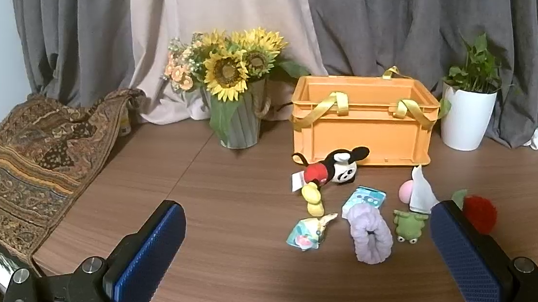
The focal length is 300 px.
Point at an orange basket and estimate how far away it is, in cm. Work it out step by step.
Location: (362, 123)
Endpoints: (291, 116), (434, 124)
Apparent size = √((434 − 291)² + (124 − 116)²) = 143 px
Real size ≈ 27.4 cm
Distance = focal length × real size / apparent size = 300 × 27.4 / 143 = 57.5 cm
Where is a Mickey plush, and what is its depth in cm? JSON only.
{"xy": [336, 166], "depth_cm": 49.0}
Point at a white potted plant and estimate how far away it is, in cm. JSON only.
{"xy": [469, 113], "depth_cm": 58.8}
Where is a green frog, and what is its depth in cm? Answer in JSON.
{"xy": [408, 225], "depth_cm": 39.0}
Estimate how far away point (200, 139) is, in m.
0.71
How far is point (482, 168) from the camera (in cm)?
56.5
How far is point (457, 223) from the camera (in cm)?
8.8
